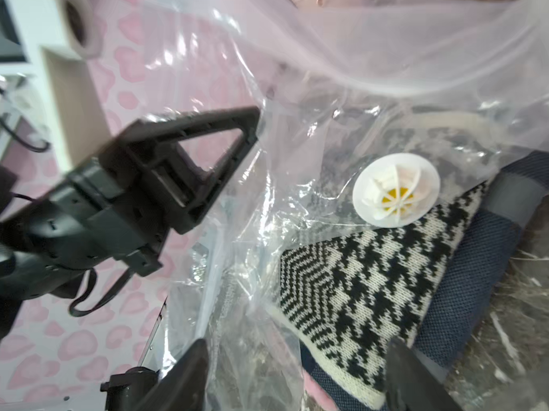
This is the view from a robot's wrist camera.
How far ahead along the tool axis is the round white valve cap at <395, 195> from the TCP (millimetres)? I'd say 91 mm.
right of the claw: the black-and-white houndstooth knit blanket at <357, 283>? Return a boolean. true
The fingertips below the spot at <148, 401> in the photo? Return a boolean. False.
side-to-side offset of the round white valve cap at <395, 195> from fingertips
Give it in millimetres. 62 mm to the right to line up with the round white valve cap at <395, 195>.
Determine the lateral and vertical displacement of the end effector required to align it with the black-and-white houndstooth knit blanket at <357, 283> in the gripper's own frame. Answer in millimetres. The in-plane displacement from the gripper axis to the black-and-white houndstooth knit blanket at <357, 283> amounts to 50 mm to the right and 66 mm down.
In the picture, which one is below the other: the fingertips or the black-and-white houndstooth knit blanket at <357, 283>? The fingertips appear below the black-and-white houndstooth knit blanket at <357, 283> in the picture.
